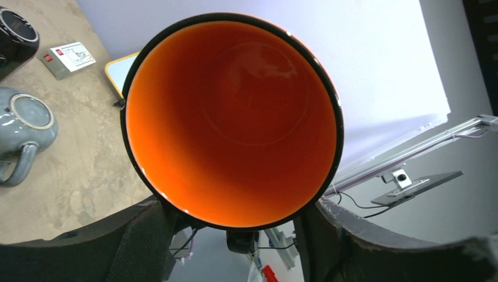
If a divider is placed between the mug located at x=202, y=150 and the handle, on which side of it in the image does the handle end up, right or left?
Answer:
Left
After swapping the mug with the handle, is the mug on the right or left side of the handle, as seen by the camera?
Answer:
Left
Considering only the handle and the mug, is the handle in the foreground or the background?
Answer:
The background
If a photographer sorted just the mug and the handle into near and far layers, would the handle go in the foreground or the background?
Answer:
The background
